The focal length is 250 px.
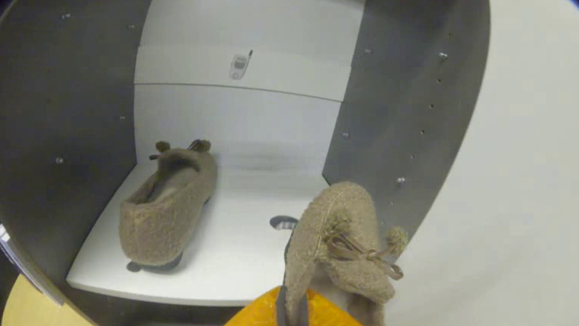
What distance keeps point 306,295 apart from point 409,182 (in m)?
0.173

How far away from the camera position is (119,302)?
0.806ft

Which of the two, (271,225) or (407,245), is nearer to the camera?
(407,245)

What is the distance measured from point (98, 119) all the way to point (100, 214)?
0.136 m

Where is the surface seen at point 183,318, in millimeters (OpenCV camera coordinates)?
(-172, 274, 296)

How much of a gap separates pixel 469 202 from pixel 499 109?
87mm

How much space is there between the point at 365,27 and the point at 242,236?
407 mm

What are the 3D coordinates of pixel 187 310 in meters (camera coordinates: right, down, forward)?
(-0.170, 0.267, 0.312)

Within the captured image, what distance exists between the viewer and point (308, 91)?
40.0 cm

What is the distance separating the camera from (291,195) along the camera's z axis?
377 millimetres

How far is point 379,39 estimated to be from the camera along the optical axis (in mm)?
311

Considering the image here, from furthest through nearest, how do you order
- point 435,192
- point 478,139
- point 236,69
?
point 236,69
point 435,192
point 478,139

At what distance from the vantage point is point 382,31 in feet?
0.987

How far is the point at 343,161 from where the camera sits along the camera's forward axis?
1.266 ft

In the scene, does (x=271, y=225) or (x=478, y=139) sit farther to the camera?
(x=271, y=225)

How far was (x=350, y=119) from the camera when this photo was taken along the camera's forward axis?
0.381 metres

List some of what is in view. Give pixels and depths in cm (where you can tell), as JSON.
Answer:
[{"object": "white shelf", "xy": [230, 259], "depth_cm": 22.5}, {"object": "white cabinet door", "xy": [541, 198]}]

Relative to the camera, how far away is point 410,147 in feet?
0.785
